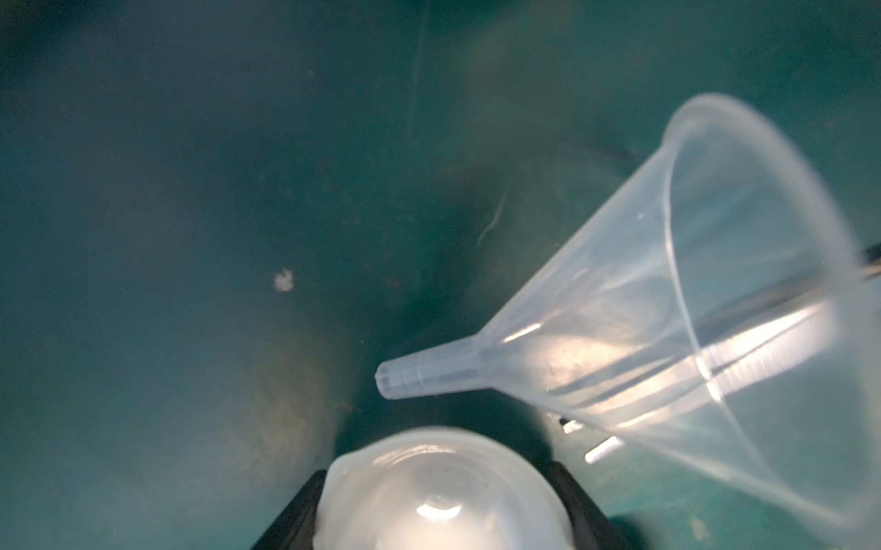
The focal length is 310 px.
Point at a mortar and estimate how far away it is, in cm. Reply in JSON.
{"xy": [441, 496], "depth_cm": 8.6}
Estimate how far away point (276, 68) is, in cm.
7.2
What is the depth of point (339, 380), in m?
0.091
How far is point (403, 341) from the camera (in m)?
0.087
